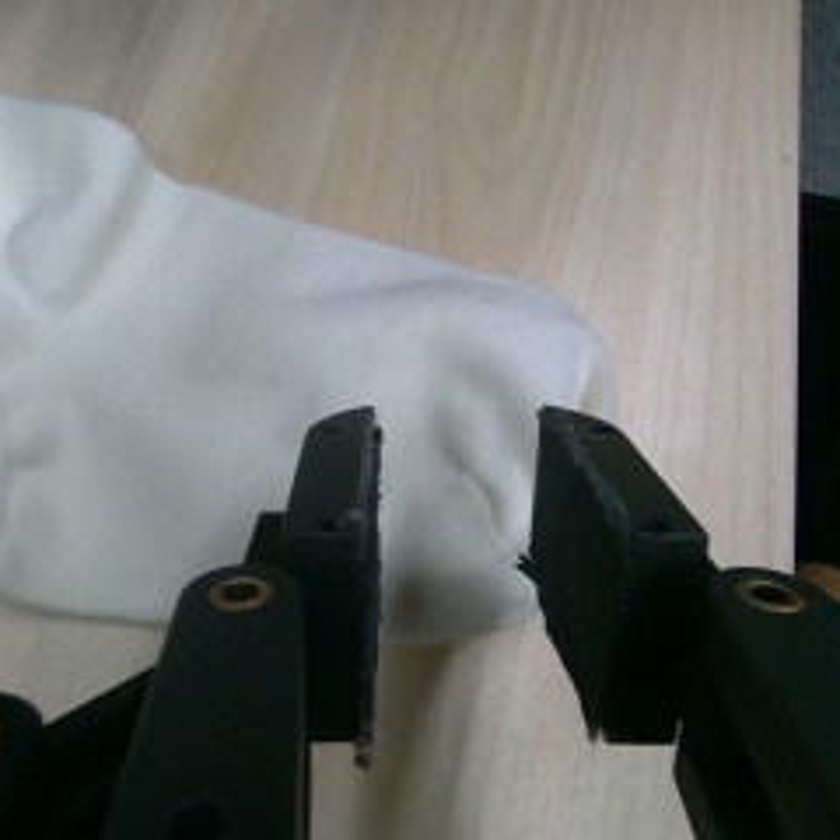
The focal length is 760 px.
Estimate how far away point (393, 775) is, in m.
0.12
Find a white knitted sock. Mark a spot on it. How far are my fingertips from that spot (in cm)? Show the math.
Where the fingertips would meet: at (456, 470), depth ≈ 11.4 cm
White knitted sock: at (110, 330), depth ≈ 14.4 cm
Ahead = object depth − fingertip depth = 14.4 − 11.4 = 3.0 cm
Right of the fingertips ≈ -6.3 cm
Down from the fingertips ≈ -2.4 cm
Total distance = √(ahead² + right² + down²) = √(3.0² + (-6.3)² + (-2.4)²) = 7.4 cm
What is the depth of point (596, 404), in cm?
14.1
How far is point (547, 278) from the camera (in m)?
0.16
